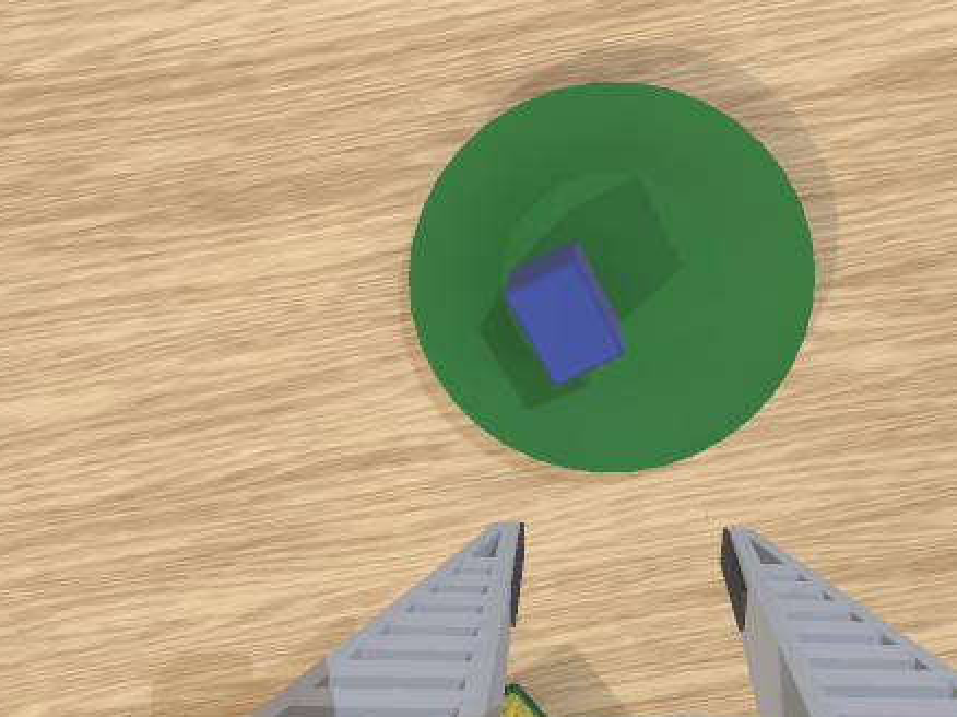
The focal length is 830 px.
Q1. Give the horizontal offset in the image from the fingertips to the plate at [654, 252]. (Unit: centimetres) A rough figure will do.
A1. 2cm right

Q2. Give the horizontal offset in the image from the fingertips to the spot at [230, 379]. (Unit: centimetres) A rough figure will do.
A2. 15cm left

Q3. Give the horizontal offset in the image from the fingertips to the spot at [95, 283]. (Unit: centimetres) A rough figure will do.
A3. 20cm left

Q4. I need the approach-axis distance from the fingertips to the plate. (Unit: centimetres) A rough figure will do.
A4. Roughly 18cm

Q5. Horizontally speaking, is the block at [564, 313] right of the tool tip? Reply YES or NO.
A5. NO

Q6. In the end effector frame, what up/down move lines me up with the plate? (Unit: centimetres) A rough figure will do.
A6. 2cm up

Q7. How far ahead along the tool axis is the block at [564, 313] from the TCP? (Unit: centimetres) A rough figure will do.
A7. Roughly 15cm

